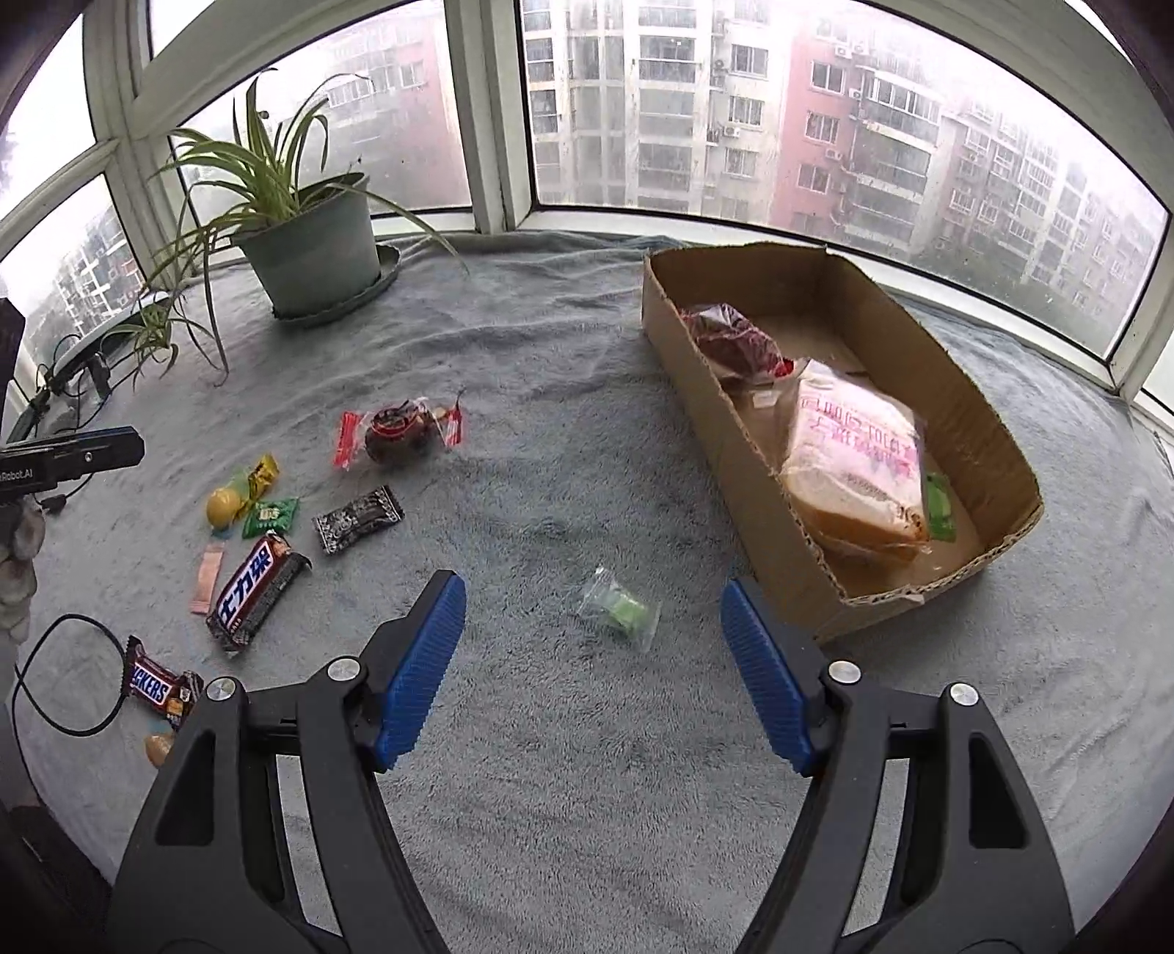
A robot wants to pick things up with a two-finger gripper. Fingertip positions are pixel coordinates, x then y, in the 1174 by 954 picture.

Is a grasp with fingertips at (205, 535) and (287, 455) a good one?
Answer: Yes

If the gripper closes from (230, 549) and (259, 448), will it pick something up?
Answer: No

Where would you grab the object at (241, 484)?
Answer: [[206, 531], [282, 454]]

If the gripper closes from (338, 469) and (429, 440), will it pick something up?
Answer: No

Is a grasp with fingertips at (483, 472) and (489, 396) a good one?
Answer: No

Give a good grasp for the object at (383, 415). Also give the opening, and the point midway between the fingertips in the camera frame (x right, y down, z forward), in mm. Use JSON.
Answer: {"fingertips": [[360, 500], [449, 393]], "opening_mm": 90, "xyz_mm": [-108, -12, 252]}

